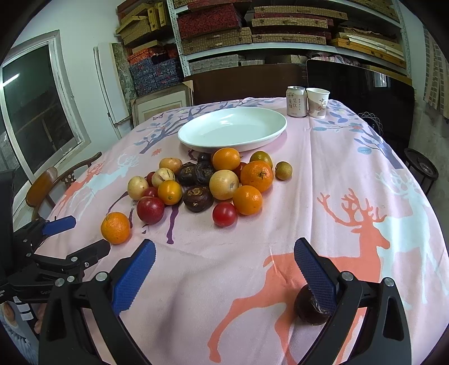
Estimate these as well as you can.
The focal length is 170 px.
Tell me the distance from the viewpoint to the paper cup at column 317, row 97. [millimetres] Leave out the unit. 379
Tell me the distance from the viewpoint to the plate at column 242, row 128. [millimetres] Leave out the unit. 416
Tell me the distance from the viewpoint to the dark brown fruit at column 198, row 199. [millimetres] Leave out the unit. 229
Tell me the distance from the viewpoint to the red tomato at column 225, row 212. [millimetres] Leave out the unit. 200
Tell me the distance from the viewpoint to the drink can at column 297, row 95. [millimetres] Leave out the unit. 406
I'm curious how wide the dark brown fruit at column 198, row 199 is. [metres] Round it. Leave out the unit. 0.04
